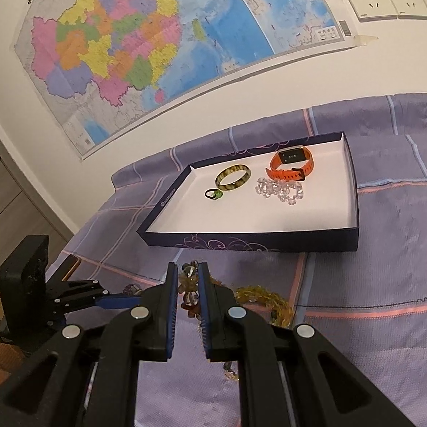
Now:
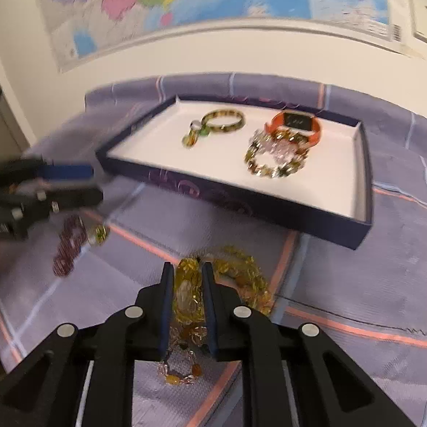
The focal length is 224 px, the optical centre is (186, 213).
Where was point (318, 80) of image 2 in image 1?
[300, 107]
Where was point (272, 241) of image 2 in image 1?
[286, 266]
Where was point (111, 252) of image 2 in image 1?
hidden
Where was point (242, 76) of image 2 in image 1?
[238, 128]
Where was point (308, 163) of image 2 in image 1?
[306, 191]
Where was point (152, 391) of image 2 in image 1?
[212, 397]
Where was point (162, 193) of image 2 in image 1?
[198, 252]
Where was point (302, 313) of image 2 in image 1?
[318, 313]
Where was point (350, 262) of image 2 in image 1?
[353, 262]
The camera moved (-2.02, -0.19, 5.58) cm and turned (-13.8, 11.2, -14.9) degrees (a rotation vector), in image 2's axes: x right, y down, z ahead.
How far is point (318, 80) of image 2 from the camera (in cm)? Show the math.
In image 1: (300, 107)
Lens distortion: too large to triangulate
Depth: about 27.8 cm
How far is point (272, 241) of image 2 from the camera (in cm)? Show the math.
In image 1: (286, 266)
Lens distortion: too large to triangulate
Depth: about 16.3 cm
